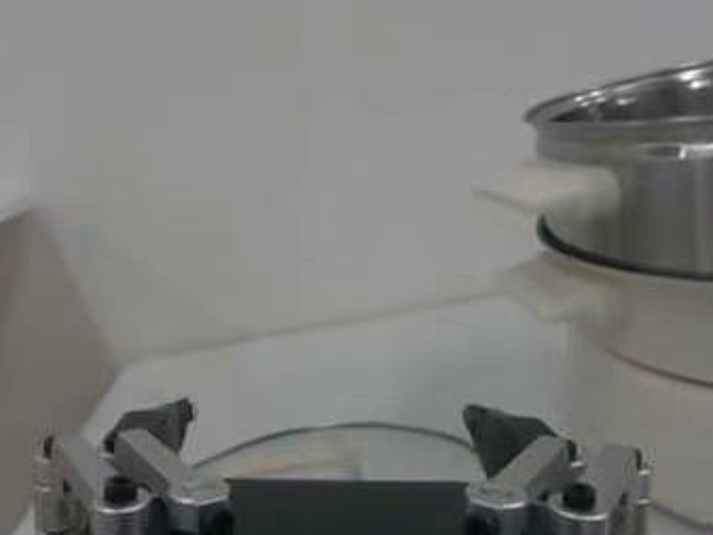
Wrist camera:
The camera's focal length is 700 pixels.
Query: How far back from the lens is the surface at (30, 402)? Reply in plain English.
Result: About 30.4 inches.
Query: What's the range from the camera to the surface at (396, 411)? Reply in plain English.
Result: 21.9 inches, roughly.
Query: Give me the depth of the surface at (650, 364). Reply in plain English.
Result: Roughly 14.1 inches.
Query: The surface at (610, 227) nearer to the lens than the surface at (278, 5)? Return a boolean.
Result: true
